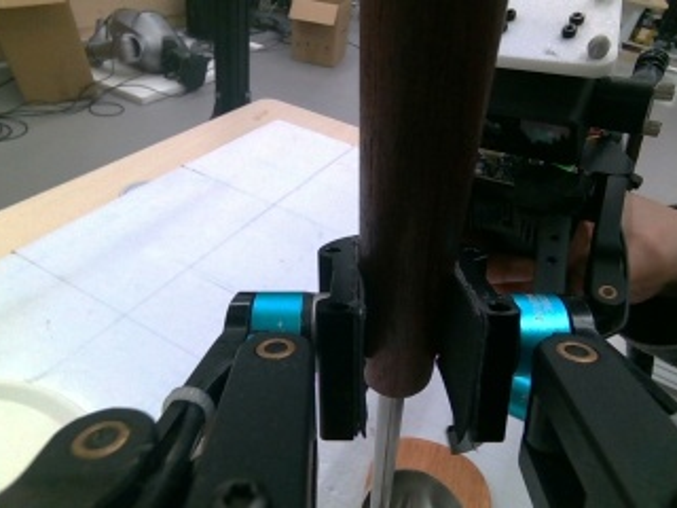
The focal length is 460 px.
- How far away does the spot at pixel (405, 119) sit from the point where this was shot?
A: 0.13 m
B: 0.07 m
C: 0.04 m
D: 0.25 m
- B
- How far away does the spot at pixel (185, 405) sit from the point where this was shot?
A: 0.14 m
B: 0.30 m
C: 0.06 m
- C
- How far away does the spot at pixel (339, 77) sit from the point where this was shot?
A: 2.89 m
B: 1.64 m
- A
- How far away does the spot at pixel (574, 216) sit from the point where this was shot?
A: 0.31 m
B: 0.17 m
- B
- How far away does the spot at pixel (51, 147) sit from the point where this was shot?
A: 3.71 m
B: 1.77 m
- B
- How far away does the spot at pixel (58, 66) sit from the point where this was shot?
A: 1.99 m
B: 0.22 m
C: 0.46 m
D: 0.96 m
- A
